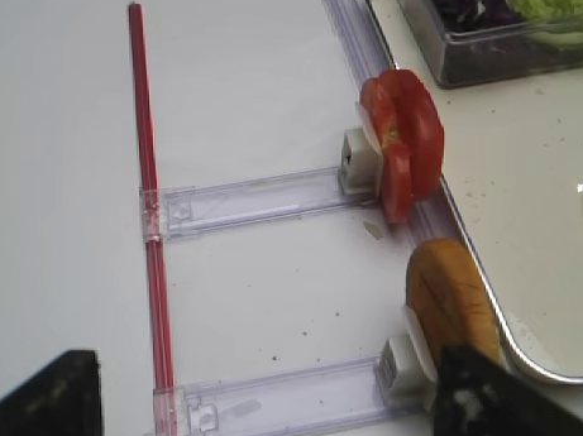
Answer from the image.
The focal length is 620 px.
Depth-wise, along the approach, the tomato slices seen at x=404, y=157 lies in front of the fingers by 9.4 inches.
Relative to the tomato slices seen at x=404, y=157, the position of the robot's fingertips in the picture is lower.
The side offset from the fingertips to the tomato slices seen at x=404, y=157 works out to 3.1 inches right.
